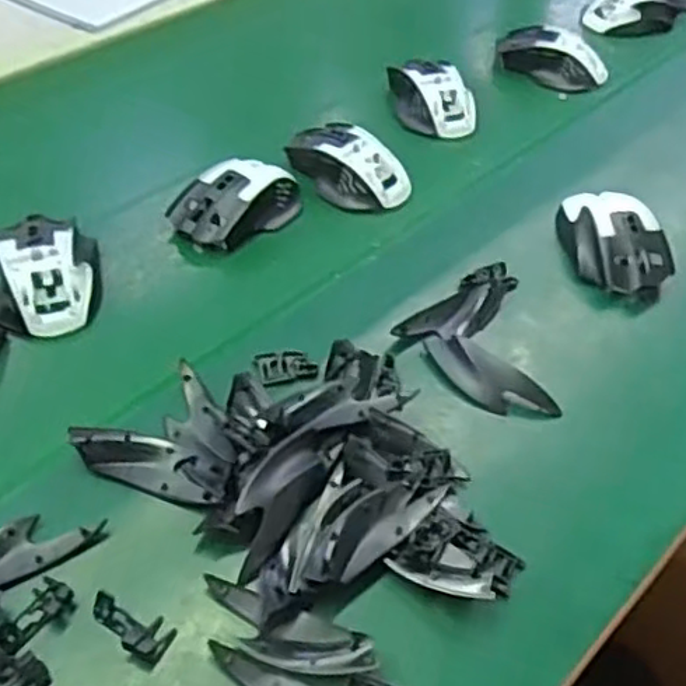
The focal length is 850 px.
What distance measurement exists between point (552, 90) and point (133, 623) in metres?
0.637

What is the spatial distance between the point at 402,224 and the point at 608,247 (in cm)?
16.2

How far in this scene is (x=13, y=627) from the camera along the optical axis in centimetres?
44.1

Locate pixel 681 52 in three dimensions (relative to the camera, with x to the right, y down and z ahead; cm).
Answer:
(36.3, -31.1, 89.9)

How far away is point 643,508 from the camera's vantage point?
1.741 ft

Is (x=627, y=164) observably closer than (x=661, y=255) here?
No

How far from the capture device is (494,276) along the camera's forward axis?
2.086 ft

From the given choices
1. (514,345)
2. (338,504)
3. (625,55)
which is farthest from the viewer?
(625,55)

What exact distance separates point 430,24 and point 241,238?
774 mm

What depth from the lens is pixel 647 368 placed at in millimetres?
605

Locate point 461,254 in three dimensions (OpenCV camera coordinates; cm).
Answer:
(9.3, -6.9, 66.0)

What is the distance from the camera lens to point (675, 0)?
3.076 feet

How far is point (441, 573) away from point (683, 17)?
753mm

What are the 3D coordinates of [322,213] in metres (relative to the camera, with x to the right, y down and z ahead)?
(-0.016, -0.106, 0.697)

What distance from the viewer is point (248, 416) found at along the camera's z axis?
0.535 m

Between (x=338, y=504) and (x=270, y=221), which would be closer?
(x=338, y=504)

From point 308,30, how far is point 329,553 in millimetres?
908

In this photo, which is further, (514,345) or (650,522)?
(514,345)

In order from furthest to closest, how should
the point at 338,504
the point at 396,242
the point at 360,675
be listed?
the point at 396,242 > the point at 338,504 > the point at 360,675

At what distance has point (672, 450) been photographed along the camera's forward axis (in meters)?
0.562

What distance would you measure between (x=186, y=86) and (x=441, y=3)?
1.434 feet

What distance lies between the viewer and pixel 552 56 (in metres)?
0.826

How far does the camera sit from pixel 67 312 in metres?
0.590
